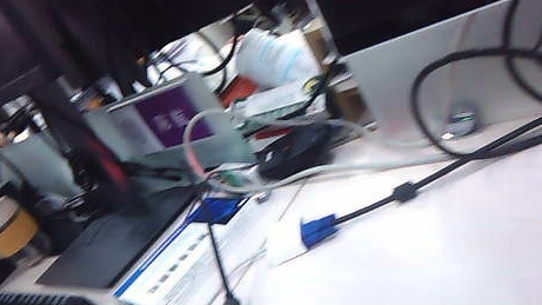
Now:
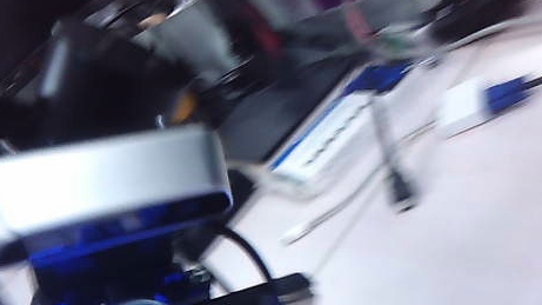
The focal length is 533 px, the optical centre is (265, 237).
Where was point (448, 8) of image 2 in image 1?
[273, 152]
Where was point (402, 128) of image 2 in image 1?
[238, 257]
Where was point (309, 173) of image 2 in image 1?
[154, 300]
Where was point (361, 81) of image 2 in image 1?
[202, 212]
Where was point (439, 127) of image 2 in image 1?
[269, 256]
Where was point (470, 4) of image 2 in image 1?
[290, 150]
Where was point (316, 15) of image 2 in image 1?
[162, 151]
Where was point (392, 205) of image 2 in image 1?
out of view
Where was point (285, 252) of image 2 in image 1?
out of view
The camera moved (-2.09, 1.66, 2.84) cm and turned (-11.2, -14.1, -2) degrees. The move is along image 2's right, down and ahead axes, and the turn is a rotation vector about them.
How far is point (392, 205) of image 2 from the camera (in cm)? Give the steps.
Same point in image 1: out of view, so can't triangulate
Depth by eye ~ 45.9 cm
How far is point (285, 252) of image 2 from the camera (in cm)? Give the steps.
Same point in image 1: out of view, so can't triangulate
Depth by eye ~ 50.0 cm
